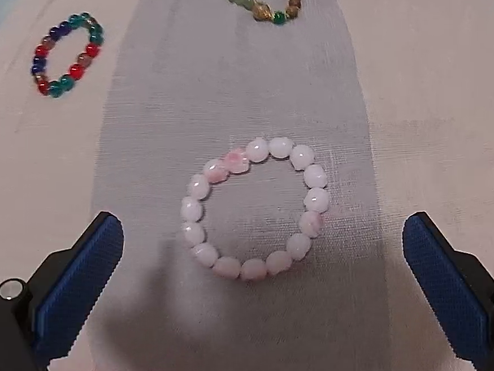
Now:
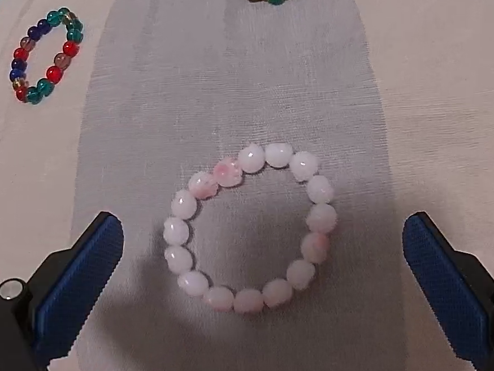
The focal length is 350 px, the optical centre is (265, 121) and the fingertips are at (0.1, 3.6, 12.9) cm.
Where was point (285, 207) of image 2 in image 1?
[284, 191]
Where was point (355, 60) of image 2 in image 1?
[346, 75]
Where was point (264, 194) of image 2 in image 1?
[267, 180]
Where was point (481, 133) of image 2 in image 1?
[455, 138]
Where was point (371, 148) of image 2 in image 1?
[358, 146]
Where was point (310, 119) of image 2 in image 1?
[308, 121]
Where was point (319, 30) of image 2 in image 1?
[316, 48]
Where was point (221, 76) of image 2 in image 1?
[232, 82]
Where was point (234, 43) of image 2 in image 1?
[243, 55]
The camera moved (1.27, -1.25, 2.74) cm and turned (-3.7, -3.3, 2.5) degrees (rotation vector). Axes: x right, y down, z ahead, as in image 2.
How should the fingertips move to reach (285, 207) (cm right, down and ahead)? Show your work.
In image 1: (284, 191)
Lens distortion: small
Without the rotation = (284, 191) rotated by (3.7, 3.3, -2.5) degrees = (307, 167)
Disparity in y = 167 - 207 = -40 px
Pixels from centre = 167 - 121 = 46 px
Depth = (focal length × move down - pixels from centre × move ahead) / disparity = (350 × (-1.25) - 46 × 2.74) / (-40) = (-437.5 - 126.04) / (-40) = -563.54 / (-40) = 14.1 cm
Right of the camera = (x - centre x) × depth / focal length = (285 - 265) × 14.1 / 350 = 0.8 cm
Down from the camera = (y - centre y) × depth / focal length = (207 - 121) × 14.1 / 350 = 3.5 cm
From the fingertips = (right, down, depth) - fingertips = (0.8, 3.5, 14.1) - (0.1, 3.6, 12.9) = (0.7, -0.1, 1.2) cm
Between the fingers? maybe
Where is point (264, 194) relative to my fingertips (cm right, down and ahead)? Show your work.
In image 1: (267, 180)
Lens distortion: small
Without the rotation = (267, 180) rotated by (3.7, 3.3, -2.5) degrees = (289, 156)
Disparity in y = 156 - 194 = -38 px
Pixels from centre = 156 - 121 = 35 px
Depth = (focal length × move down - pixels from centre × move ahead) / disparity = (350 × (-1.25) - 35 × 2.74) / (-38) = (-437.5 - 95.9) / (-38) = -533.4 / (-38) = 14.0 cm
Right of the camera = (x - centre x) × depth / focal length = (264 - 265) × 14.0 / 350 = 0.0 cm
Down from the camera = (y - centre y) × depth / focal length = (194 - 121) × 14.0 / 350 = 2.9 cm
From the fingertips = (right, down, depth) - fingertips = (0.0, 2.9, 14.0) - (0.1, 3.6, 12.9) = (-0.1, -0.7, 1.1) cm
Between the fingers? maybe
